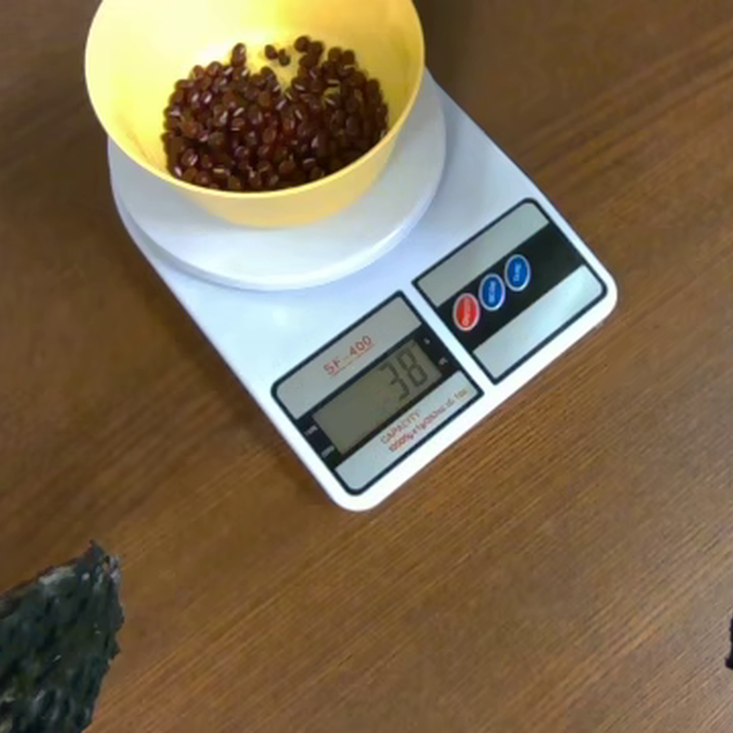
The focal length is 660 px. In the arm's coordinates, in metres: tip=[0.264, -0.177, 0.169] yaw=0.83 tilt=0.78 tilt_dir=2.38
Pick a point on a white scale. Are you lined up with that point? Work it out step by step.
White scale: pixel (379, 353)
Going straight down, the gripper lands at: (422, 592)
Error right in the image ≈ -0.019 m
Error up in the image ≈ 0.093 m
Image right, in the arm's axes = (cos(yaw), sin(yaw)) = (cos(0.83), sin(0.83)) = (0.675, 0.738)
Image up, in the arm's axes = (-sin(yaw), cos(yaw)) = (-0.738, 0.675)
Move = error right * image right + error up * image up = -0.019 * (0.675, 0.738) + 0.093 * (-0.738, 0.675) = (-0.081, 0.049) m
Goal = tip + move = (0.264, -0.177) + (-0.081, 0.049) = (0.183, -0.128) m
Length of the move = sqrt((-0.081)^2 + 0.049^2) = 0.095 m
Lined up (within 0.02 m)? 0.095 >= 0.02, so no
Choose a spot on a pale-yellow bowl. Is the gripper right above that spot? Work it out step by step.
Pale-yellow bowl: pixel (153, 37)
Going straight down, the gripper lands at: (422, 592)
Error right in the image ≈ -0.108 m
Error up in the image ≈ 0.204 m
Image right, in the arm's axes = (cos(yaw), sin(yaw)) = (cos(0.83), sin(0.83)) = (0.675, 0.738)
Image up, in the arm's axes = (-sin(yaw), cos(yaw)) = (-0.738, 0.675)
Move = error right * image right + error up * image up = -0.108 * (0.675, 0.738) + 0.204 * (-0.738, 0.675) = (-0.223, 0.058) m
Goal = tip + move = (0.264, -0.177) + (-0.223, 0.058) = (0.041, -0.119) m
Length of the move = sqrt((-0.223)^2 + 0.058^2) = 0.230 m
Lined up (within 0.02 m)? 0.230 >= 0.02, so no
